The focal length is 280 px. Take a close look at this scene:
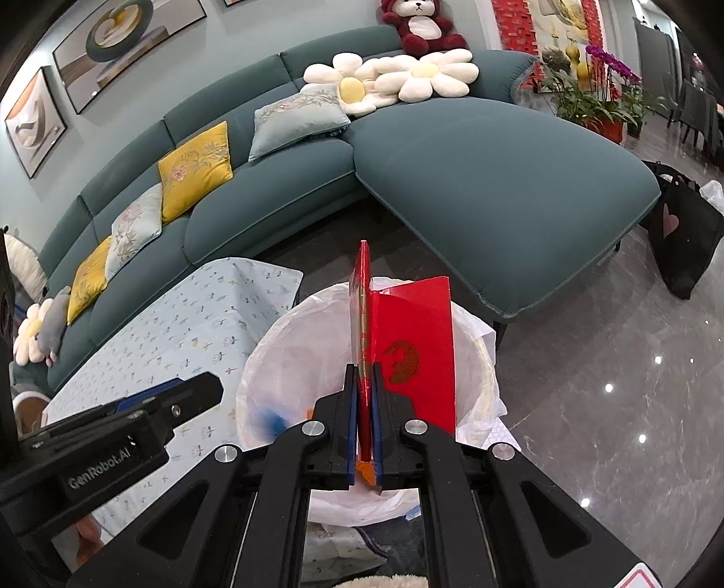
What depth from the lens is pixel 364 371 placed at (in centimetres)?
11.0

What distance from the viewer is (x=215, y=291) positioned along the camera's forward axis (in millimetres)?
453

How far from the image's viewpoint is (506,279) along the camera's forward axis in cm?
40.8

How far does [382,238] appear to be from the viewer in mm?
1104

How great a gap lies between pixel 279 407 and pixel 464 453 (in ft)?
0.91

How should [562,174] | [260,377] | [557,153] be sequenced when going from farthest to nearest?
[557,153]
[562,174]
[260,377]

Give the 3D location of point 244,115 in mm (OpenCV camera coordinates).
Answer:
(-595, -943, 1076)

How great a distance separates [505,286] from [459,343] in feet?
0.68

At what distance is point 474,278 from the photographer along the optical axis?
463 millimetres

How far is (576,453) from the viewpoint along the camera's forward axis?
0.45 meters

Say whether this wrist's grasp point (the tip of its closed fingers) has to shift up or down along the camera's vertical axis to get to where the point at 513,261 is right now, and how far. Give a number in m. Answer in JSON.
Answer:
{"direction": "up", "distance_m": 0.105}

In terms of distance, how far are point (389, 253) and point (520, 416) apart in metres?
0.72

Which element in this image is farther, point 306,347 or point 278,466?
point 306,347

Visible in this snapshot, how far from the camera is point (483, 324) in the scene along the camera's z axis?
244mm

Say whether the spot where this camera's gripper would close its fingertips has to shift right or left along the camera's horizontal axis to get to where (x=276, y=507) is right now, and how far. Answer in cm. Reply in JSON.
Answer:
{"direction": "left", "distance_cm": 2.1}

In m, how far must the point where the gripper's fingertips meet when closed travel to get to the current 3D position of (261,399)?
0.20

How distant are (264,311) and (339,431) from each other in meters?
0.45

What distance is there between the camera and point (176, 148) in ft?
3.51

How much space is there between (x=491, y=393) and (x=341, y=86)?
4.712ft

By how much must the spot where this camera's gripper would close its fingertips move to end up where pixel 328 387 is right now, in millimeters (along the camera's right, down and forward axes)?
(-53, 86, 270)

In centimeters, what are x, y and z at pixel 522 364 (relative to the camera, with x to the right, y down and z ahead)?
(41.7, 15.8, 64.3)

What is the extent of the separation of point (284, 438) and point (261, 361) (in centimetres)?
24.0

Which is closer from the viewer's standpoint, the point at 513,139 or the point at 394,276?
the point at 513,139

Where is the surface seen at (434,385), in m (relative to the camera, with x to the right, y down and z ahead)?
(0.038, 0.043, 0.142)

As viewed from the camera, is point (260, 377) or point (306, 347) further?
point (306, 347)

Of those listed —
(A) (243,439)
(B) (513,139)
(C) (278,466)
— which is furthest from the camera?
(B) (513,139)

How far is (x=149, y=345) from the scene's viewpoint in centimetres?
43.0
